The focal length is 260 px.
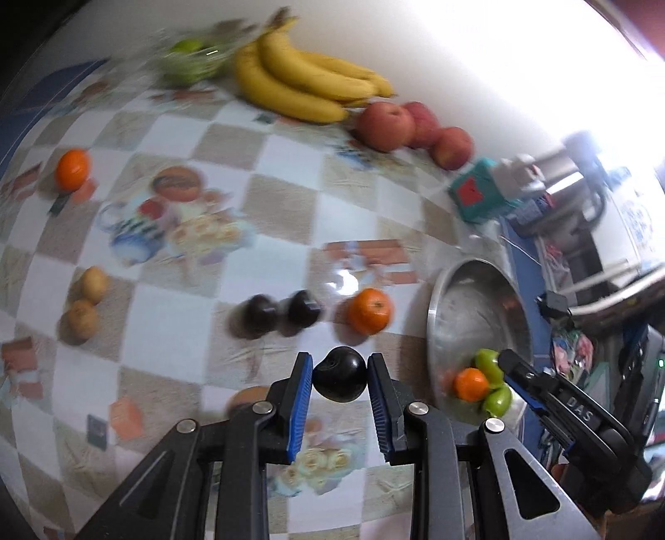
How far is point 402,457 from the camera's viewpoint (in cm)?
6.3

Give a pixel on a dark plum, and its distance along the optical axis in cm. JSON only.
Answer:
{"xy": [340, 380], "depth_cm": 11.4}

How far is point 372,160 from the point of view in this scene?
286mm

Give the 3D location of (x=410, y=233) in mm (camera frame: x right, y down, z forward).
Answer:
(83, -66, 274)

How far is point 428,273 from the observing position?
269 mm

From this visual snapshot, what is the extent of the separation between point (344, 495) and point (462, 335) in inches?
8.38

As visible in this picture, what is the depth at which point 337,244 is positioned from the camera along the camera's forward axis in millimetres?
227

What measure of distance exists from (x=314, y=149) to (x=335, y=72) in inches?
4.99

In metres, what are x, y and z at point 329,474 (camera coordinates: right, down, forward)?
(-0.005, 0.144, 0.166)

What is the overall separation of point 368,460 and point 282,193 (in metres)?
0.25

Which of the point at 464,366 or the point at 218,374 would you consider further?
the point at 464,366

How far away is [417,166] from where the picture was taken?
331 mm

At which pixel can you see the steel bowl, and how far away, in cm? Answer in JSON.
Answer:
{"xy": [478, 299], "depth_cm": 30.0}

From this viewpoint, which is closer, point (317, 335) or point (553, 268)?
point (317, 335)

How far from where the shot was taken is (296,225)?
0.21 m

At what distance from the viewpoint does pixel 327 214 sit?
0.760 feet

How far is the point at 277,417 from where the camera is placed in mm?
74

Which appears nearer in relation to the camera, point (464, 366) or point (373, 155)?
point (464, 366)

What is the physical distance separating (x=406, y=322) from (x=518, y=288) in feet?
0.97
